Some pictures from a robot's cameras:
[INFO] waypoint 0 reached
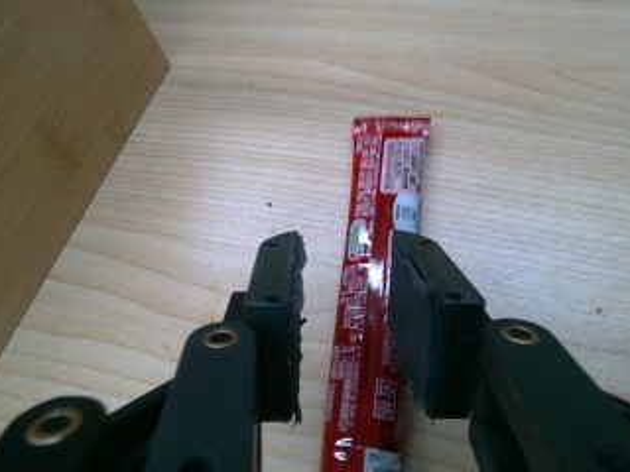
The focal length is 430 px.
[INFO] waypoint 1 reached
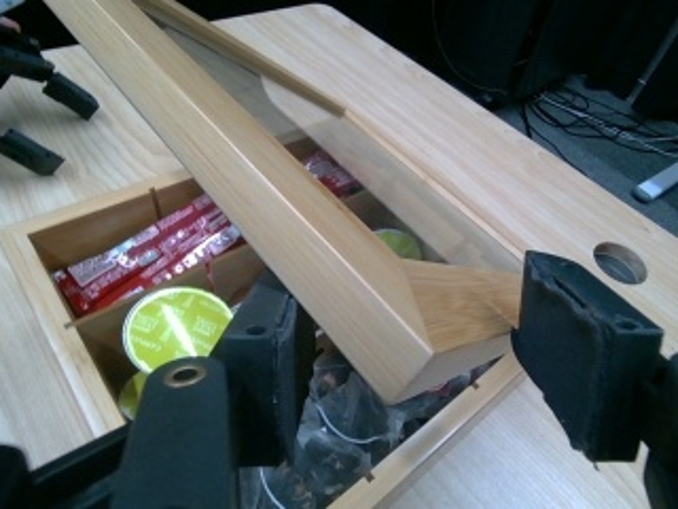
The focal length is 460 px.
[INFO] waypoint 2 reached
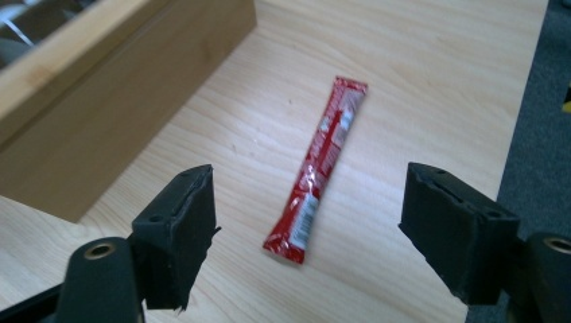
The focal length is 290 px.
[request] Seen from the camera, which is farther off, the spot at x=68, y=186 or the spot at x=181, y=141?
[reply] spot at x=181, y=141
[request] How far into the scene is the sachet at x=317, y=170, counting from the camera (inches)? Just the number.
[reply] 8.1
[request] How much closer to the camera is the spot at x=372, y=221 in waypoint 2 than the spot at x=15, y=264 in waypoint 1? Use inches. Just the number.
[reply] 1.9
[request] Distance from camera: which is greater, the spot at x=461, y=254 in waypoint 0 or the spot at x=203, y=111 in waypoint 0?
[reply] spot at x=203, y=111 in waypoint 0
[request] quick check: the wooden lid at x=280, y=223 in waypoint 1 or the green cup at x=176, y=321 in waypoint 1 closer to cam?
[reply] wooden lid
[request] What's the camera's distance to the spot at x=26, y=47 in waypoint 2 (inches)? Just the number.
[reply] 6.4
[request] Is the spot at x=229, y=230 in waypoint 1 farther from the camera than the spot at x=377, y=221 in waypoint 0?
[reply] yep
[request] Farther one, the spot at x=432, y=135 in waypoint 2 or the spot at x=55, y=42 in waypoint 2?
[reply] spot at x=432, y=135 in waypoint 2
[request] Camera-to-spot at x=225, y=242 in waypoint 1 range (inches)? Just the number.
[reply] 11.1
